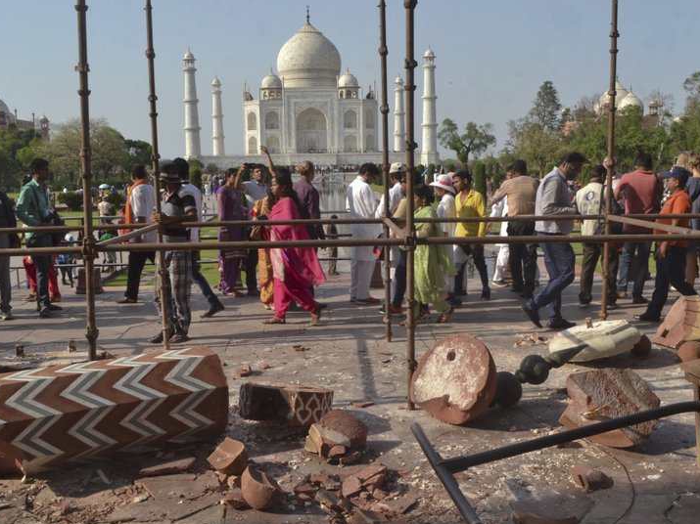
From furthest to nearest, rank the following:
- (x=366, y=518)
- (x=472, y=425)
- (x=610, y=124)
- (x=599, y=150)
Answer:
(x=599, y=150), (x=610, y=124), (x=472, y=425), (x=366, y=518)

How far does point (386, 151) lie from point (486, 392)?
3009 mm

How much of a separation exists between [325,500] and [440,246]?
4035mm

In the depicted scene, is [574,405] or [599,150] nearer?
[574,405]

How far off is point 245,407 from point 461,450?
3.83 feet

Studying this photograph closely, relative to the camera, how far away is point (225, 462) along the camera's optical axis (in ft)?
12.1

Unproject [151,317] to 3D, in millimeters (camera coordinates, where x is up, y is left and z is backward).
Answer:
(-533, 1913, -7883)

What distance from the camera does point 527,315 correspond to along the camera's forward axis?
279 inches

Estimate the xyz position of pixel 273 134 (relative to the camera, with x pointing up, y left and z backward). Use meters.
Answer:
(11.88, 7.10, -76.10)

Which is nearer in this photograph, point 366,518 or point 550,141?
point 366,518

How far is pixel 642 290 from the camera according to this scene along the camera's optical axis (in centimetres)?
879

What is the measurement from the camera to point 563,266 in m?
6.62

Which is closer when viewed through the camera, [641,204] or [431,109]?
[641,204]

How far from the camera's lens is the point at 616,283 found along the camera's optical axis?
28.1 feet

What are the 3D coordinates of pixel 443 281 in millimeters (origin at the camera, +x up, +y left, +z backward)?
(-169, -831, -7209)

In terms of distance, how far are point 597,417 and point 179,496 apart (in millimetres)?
2115

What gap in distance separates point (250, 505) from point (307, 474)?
1.48 ft

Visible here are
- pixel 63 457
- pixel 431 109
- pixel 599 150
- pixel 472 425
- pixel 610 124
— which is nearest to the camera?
pixel 63 457

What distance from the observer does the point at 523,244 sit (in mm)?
8497

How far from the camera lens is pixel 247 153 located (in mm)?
75362

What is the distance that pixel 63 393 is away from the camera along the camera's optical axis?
3826 mm

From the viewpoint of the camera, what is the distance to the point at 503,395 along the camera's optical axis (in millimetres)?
4591

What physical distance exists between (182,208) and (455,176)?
129 inches
